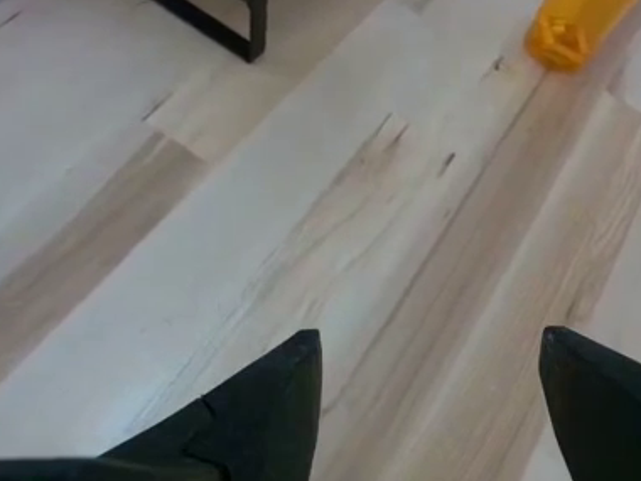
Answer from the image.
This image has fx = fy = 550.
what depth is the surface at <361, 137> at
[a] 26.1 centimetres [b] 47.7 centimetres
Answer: a
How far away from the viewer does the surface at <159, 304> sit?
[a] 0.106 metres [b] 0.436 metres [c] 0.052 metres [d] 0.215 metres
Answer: d
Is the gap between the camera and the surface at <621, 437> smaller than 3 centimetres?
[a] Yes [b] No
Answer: b
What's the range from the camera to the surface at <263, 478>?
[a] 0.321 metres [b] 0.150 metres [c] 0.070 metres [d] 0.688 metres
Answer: c
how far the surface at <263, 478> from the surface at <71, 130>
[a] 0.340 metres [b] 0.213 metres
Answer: b
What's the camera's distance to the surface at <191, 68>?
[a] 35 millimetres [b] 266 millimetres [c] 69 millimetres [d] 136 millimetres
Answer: b
